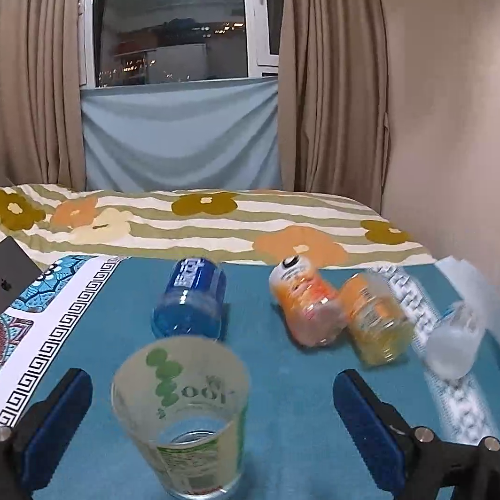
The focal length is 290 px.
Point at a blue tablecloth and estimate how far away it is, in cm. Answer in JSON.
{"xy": [280, 487], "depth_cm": 16.3}
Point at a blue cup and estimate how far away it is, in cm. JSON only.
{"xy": [191, 299], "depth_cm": 25.0}
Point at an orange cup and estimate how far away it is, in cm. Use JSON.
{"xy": [306, 303], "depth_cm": 24.9}
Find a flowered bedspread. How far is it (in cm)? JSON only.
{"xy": [209, 223], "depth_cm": 97.0}
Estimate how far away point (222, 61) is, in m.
1.180
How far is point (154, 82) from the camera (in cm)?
124.6
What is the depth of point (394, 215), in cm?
116.3
